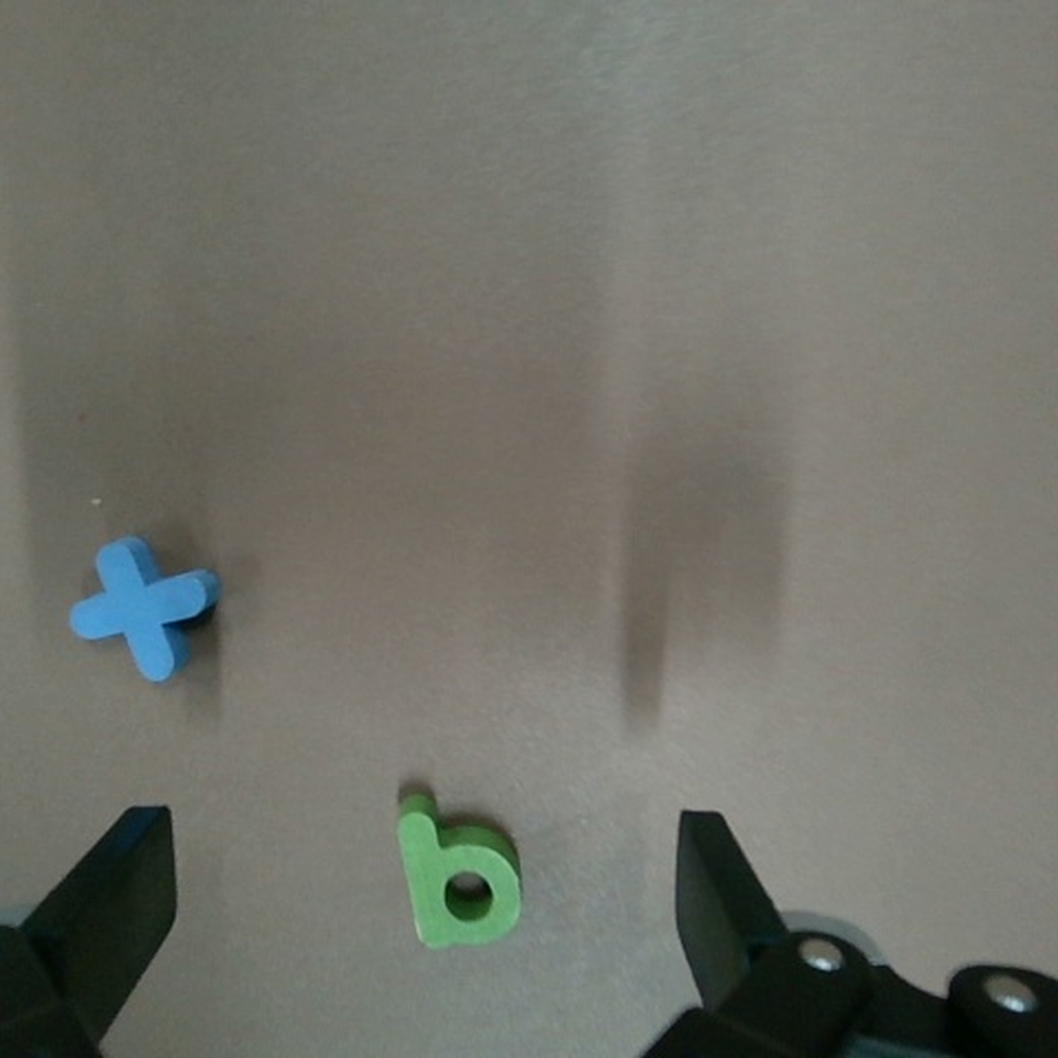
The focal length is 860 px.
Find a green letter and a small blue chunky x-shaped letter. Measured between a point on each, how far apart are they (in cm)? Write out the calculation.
Green letter: at (439, 854), depth: about 18.1 cm
Small blue chunky x-shaped letter: at (142, 605), depth: about 17.4 cm
Gap across the image: about 8.1 cm
Depth gap = 18.1 - 17.4 = 0.7 cm
Total distance = sqrt(gap across the image^2 + depth gap^2) = sqrt(8.1^2 + 0.7^2) = 8.1 cm
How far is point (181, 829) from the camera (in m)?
0.19
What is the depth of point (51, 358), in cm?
17.5
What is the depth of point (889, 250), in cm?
16.4
